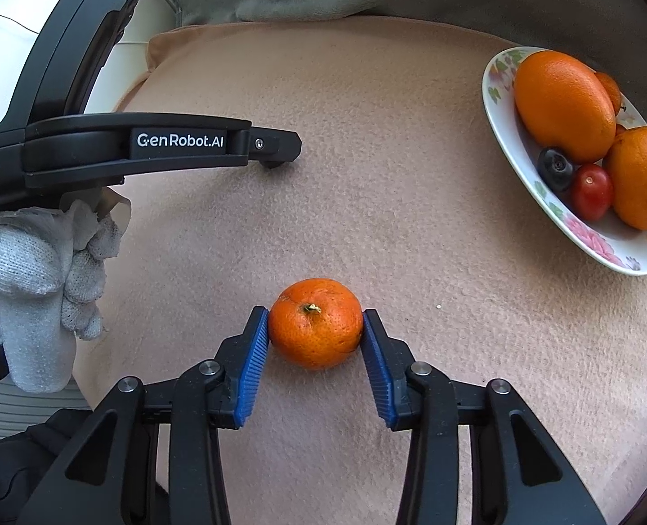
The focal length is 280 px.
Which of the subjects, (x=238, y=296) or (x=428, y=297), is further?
(x=238, y=296)

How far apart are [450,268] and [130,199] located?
265mm

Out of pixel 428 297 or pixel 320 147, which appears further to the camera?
pixel 320 147

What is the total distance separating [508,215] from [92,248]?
0.209m

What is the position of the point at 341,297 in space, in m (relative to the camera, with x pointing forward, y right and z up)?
(0.113, 0.007, -0.014)

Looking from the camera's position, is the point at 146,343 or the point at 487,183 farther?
the point at 146,343

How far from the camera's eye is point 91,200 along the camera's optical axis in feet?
0.275

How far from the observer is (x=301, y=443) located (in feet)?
0.397

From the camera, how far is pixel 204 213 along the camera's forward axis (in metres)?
0.179

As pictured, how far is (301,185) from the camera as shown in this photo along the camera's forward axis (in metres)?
0.165

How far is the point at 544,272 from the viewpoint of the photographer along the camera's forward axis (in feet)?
0.373

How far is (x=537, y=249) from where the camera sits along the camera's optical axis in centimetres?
11.8

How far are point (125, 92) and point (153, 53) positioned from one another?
0.076m

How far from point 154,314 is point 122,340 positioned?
0.143 ft

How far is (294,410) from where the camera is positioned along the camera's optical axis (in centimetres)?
12.7

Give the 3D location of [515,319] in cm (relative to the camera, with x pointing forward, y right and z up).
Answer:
(11.3, 9.7, -3.0)

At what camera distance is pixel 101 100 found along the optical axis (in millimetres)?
249

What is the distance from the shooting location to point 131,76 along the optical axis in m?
0.268

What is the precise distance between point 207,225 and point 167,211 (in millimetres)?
48

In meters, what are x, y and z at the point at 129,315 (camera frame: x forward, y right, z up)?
(0.170, -0.146, -0.043)

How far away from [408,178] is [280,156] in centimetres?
7.4
